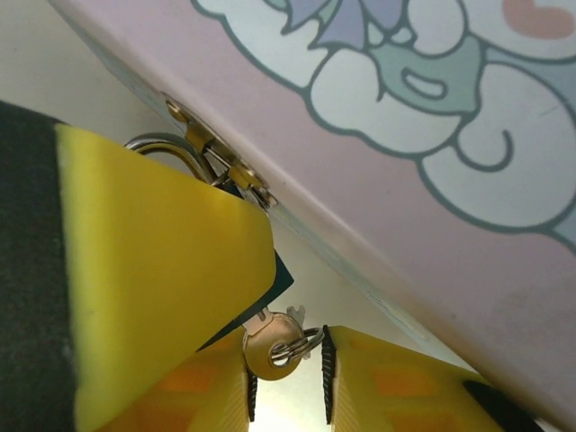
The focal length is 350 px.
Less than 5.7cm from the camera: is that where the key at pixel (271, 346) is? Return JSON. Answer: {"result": false}
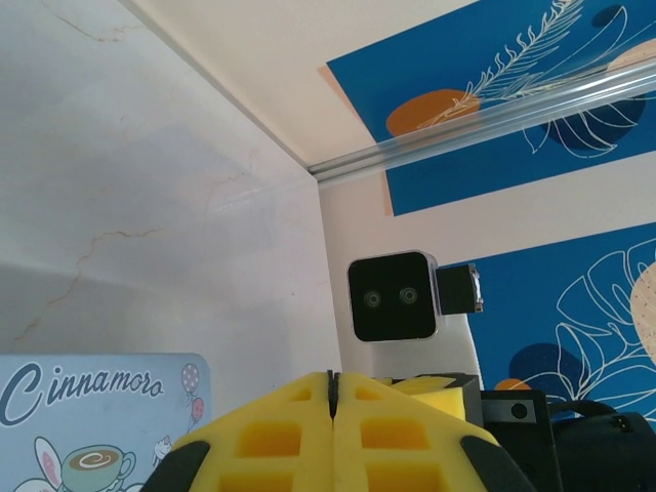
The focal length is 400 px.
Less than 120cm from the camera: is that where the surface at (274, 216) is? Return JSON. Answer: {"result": true}
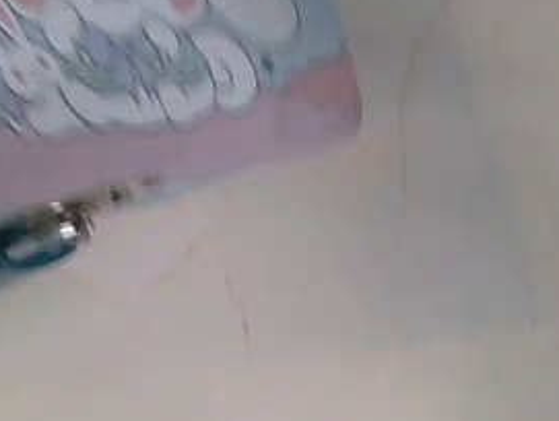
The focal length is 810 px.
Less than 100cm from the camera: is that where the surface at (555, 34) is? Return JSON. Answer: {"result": true}
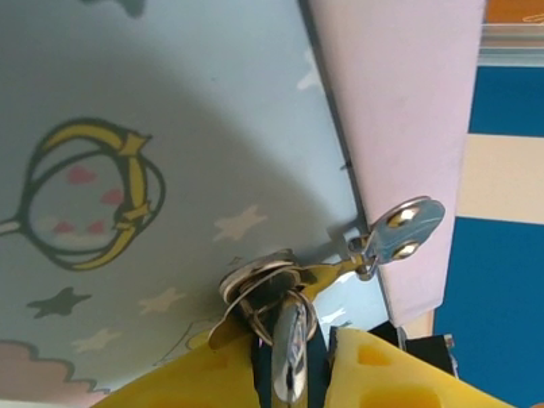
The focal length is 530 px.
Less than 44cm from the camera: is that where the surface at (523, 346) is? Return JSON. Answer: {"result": false}
